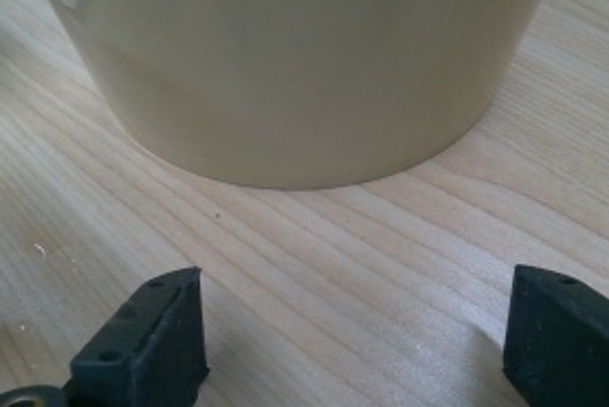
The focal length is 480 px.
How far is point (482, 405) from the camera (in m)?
0.101
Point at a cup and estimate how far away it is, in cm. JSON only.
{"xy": [289, 93], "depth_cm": 10.2}
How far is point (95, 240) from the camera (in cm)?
12.2
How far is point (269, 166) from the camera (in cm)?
12.2
